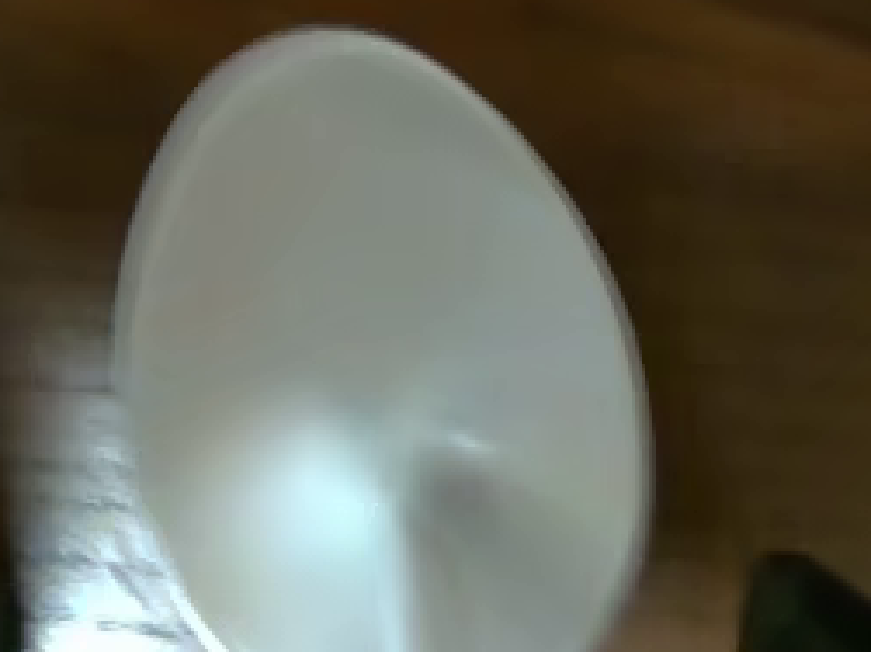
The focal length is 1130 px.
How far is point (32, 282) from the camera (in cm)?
8.9
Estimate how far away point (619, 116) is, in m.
0.09
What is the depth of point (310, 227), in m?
0.09
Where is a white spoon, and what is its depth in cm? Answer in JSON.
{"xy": [376, 345], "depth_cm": 8.7}
